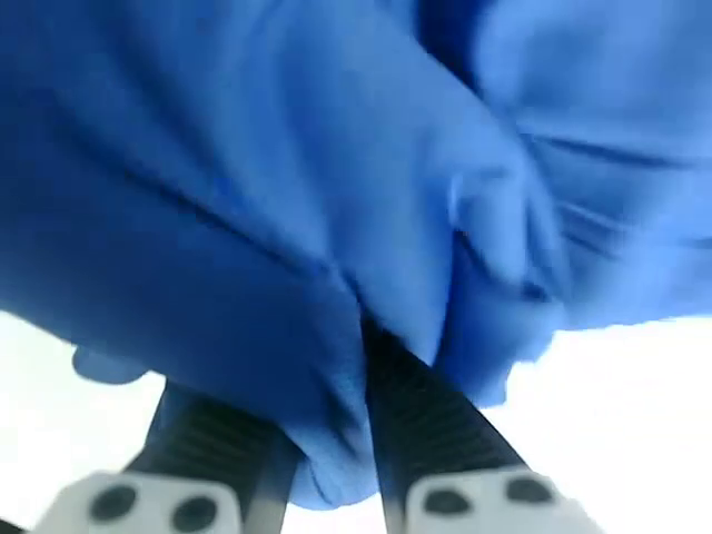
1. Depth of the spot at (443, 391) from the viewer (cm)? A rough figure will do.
11 centimetres, roughly.
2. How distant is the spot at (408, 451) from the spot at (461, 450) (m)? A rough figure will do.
0.01 metres or so.
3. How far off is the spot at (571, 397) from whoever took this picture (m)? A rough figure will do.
Its depth is about 0.18 metres.
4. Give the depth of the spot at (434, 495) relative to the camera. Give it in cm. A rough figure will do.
8 centimetres from the camera.
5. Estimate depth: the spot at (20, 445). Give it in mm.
Depth: 222 millimetres.
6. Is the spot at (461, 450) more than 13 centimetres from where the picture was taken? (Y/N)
N
